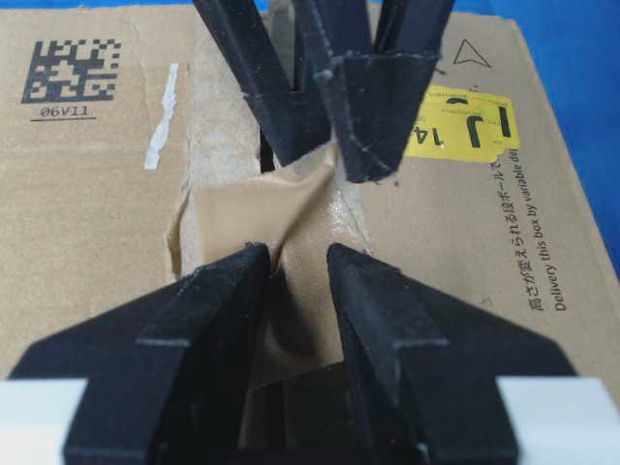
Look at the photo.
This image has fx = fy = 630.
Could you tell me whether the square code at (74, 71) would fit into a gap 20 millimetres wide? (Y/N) N.
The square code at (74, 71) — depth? 216 millimetres.
